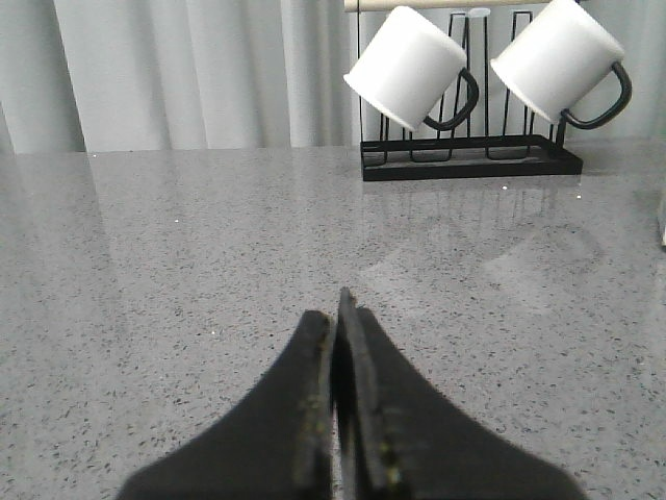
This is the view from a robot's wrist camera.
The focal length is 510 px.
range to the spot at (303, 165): 618 mm
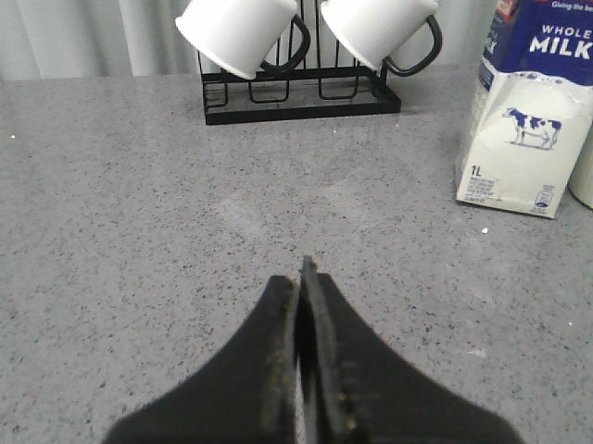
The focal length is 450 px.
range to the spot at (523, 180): 347 mm
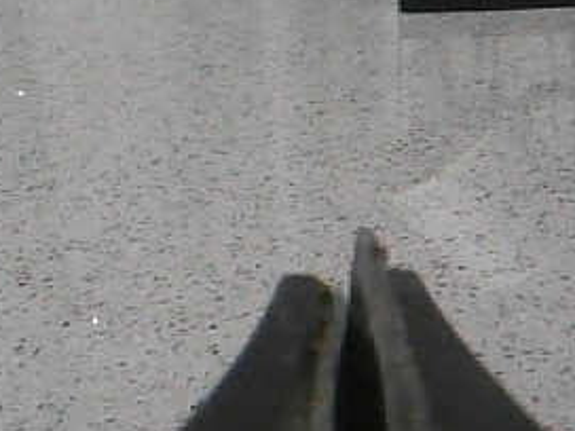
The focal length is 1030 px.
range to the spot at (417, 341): 95 mm
